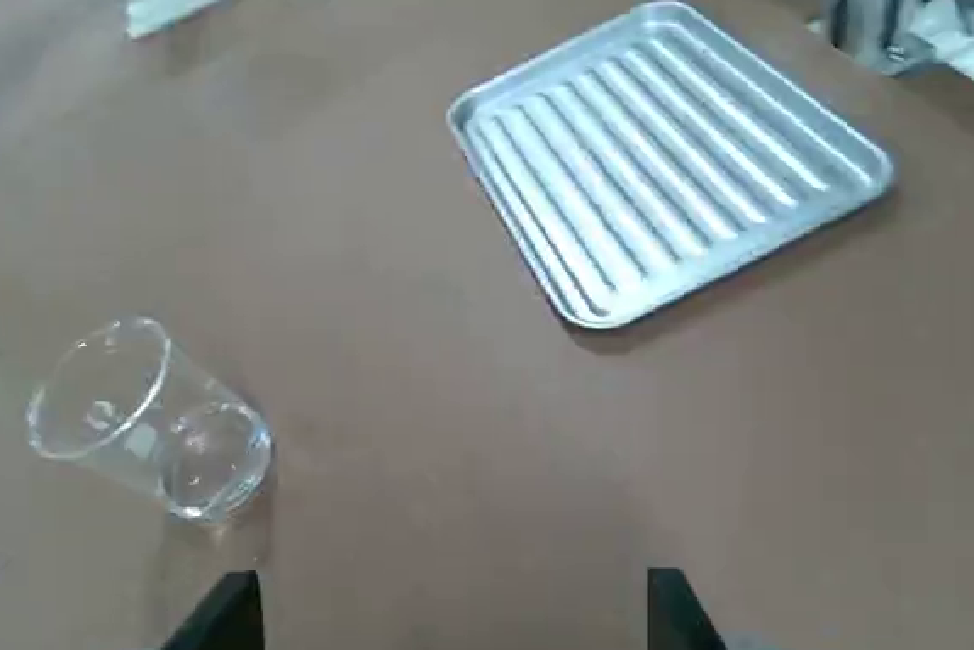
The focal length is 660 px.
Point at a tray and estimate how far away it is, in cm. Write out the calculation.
Location: (647, 160)
Endpoints: (507, 228), (793, 84)
Apparent size = sqrt((793 - 507)**2 + (228 - 84)**2) = 320 px
True size ~ 19.6 cm
Depth = focal length * true size / apparent size = 660 * 19.6 / 320 = 40.4 cm
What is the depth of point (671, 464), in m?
0.31
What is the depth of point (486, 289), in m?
0.40
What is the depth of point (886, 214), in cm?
34.5
